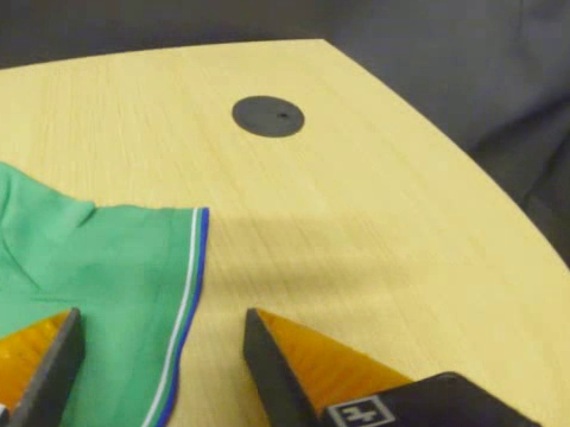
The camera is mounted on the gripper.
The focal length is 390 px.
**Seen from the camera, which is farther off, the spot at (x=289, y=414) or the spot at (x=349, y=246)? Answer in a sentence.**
The spot at (x=349, y=246) lies farther out.

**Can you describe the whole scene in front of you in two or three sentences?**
I'm looking at a pale wood tabletop with a dark round disc set near its far side. A green cloth with a white and blue striped edge lies on the left. My two gripper fingers, dark with orange inner parts, show at the bottom, and dark fabric is in the background.

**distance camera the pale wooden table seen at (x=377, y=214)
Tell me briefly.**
Depth: 21.9 cm.

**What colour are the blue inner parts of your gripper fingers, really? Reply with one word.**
Orange

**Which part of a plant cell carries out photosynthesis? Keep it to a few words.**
The chloroplast

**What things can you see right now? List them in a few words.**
Table, green cloth, dark disc, gripper fingers, dark fabric

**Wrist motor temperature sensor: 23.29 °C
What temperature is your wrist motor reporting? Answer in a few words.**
23.29 °C

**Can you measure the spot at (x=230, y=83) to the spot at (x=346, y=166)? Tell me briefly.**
roughly 12.6 cm

